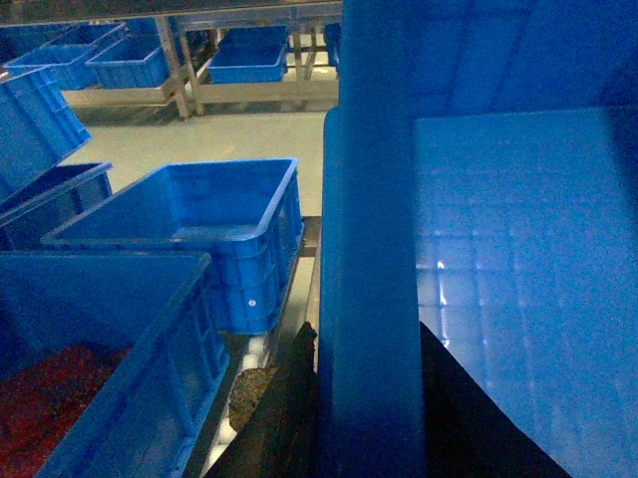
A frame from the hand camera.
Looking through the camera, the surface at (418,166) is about 27 centimetres away.
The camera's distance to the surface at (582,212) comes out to 24 centimetres.
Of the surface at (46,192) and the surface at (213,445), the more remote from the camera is the surface at (46,192).
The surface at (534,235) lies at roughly 24 centimetres from the camera.
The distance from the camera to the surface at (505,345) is 22 centimetres.
